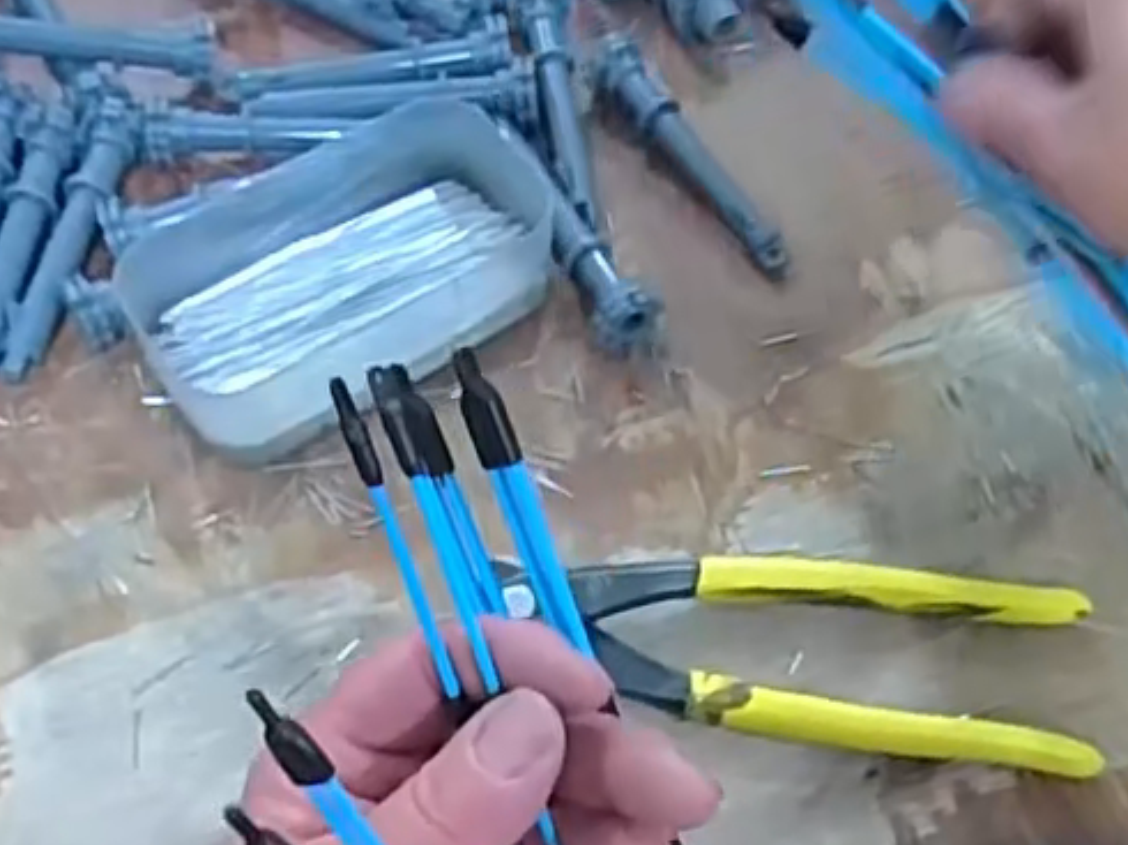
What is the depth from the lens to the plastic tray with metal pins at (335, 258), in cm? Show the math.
Opposite edges: (154, 375), (541, 163)
Physical span across the line of sight ≈ 12.9 cm
Apparent span = sqrt((541 - 154)^2 + (375 - 163)^2) = 441 px
Focal length ≈ 1320 px
Distance from the camera = focal length * physical span / apparent span = 1320 * 12.9 / 441 = 38.6 cm
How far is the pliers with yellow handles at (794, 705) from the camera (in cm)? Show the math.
Opposite edges: (613, 682), (1092, 744)
Physical span across the line of sight ≈ 12.7 cm
Apparent span = sqrt((1092 - 613)^2 + (744 - 682)^2) = 483 px
Distance from the camera = focal length * physical span / apparent span = 1320 * 12.7 / 483 = 34.7 cm
